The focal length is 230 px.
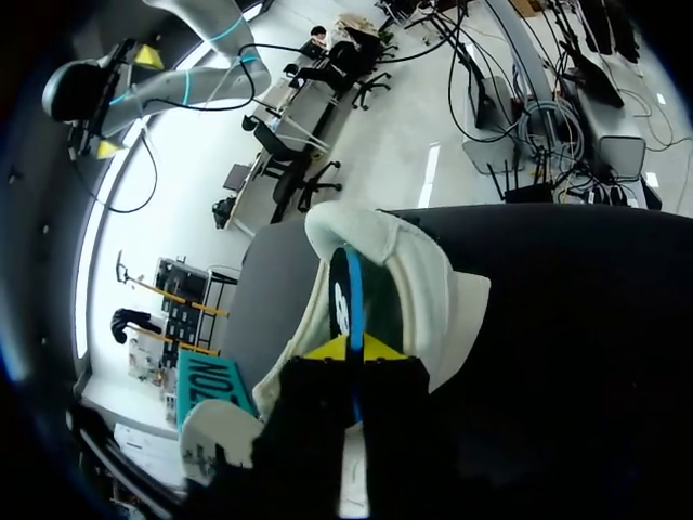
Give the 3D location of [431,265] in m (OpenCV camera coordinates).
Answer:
(0.041, 0.006, 0.111)

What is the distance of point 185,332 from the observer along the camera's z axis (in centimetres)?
211.8

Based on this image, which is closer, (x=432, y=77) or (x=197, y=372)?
(x=197, y=372)

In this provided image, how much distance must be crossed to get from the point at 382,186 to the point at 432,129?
0.58 meters

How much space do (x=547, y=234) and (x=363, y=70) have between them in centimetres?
312.8

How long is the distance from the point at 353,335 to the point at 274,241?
487 mm

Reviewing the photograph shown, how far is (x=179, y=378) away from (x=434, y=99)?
219.2cm

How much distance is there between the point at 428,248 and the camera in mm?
114

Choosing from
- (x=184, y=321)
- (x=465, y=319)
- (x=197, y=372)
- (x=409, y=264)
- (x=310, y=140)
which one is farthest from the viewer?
(x=310, y=140)

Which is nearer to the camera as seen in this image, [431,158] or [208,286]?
[431,158]

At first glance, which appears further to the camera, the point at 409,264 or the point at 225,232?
the point at 225,232

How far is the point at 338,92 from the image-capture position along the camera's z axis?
2.36m

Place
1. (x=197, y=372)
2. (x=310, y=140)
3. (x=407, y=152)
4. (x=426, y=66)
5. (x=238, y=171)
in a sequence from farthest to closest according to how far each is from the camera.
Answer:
(x=310, y=140) → (x=238, y=171) → (x=426, y=66) → (x=407, y=152) → (x=197, y=372)

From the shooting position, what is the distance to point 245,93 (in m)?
0.41

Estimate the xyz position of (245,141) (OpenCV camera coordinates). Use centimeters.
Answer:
(-151.2, -161.9, 271.7)

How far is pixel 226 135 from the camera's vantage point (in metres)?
2.55

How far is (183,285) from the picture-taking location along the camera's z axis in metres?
2.11

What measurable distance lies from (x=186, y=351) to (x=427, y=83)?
98.08 inches

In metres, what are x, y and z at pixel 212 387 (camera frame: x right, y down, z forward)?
(-0.289, 0.276, 0.352)

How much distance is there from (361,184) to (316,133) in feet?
6.75

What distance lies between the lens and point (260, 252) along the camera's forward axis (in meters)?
0.61

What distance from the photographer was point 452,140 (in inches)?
47.55

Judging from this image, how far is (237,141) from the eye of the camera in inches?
104.38
